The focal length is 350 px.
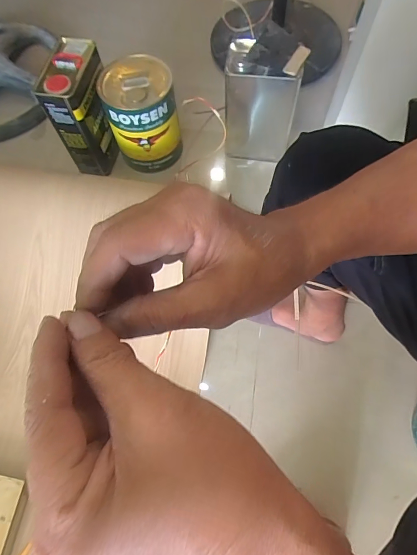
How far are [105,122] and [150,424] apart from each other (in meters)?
0.887

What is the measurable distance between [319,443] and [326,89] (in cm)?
96.8

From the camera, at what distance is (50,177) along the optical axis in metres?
0.781

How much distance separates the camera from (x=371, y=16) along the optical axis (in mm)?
702

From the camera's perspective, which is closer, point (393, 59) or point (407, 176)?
point (407, 176)

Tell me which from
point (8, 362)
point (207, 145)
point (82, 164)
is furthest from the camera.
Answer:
point (207, 145)

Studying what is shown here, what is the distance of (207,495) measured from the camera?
0.122 metres

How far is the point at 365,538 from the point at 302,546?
61.9 cm

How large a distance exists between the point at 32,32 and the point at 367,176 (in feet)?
4.484

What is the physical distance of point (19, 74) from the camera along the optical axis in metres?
1.055

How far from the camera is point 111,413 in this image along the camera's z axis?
14.0 centimetres

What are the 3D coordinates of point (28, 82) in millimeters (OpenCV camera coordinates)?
(-542, -588, 1064)

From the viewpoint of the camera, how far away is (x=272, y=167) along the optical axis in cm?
93.3

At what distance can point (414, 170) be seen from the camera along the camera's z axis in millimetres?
244

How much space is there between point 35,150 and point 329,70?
0.891 m

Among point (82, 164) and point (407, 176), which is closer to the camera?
point (407, 176)

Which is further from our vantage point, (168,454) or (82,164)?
(82,164)

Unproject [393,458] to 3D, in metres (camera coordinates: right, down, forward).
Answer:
(0.358, 0.351, 0.681)

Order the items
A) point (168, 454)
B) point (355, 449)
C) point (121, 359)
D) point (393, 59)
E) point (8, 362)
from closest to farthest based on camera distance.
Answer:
point (168, 454)
point (121, 359)
point (393, 59)
point (355, 449)
point (8, 362)

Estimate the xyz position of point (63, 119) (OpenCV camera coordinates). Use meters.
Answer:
(-0.315, -0.344, 0.766)

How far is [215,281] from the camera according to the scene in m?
0.178

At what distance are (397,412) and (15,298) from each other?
0.854m

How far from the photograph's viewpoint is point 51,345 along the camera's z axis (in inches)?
5.74
